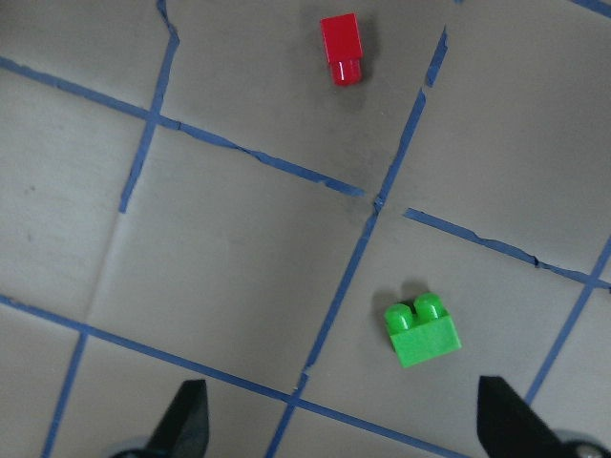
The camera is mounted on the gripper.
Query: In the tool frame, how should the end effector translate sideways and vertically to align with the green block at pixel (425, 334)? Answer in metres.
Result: Shift 0.104 m right and 0.077 m down.
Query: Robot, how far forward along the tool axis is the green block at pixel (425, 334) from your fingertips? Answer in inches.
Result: 10.7 in.
